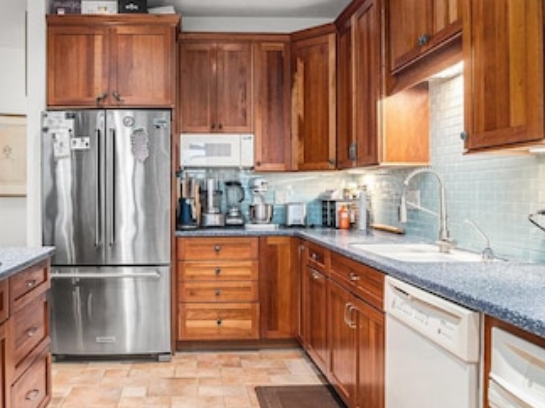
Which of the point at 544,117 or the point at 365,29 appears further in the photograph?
the point at 365,29

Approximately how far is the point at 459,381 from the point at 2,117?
190 inches

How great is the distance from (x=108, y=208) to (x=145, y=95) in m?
0.86

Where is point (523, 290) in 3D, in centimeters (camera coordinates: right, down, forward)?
(76, 27, 168)

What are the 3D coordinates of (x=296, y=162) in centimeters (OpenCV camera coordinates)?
(17, -34, 419)

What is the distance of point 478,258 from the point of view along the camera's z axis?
2509 mm

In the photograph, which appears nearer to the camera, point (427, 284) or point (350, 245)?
point (427, 284)

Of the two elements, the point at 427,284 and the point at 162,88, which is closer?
the point at 427,284

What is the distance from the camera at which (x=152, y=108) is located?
3600 millimetres

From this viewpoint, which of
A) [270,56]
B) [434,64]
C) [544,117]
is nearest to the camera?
[544,117]

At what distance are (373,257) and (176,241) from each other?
1748 mm

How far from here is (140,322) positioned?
3.56m

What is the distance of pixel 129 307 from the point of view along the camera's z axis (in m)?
3.54

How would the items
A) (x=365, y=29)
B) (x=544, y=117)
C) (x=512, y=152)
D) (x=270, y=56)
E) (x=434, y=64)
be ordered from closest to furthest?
(x=544, y=117)
(x=512, y=152)
(x=434, y=64)
(x=365, y=29)
(x=270, y=56)

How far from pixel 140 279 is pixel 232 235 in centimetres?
74

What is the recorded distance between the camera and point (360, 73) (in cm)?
352

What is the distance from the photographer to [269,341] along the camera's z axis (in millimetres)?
3969

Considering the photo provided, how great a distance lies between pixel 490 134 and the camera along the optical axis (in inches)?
79.8

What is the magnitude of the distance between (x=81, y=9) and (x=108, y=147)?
1.06 meters

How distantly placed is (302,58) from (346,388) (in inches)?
100

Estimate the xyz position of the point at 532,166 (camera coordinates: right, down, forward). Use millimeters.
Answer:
(1082, -164, 2289)

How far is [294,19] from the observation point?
441 cm

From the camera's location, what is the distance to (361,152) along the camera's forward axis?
3.47 metres
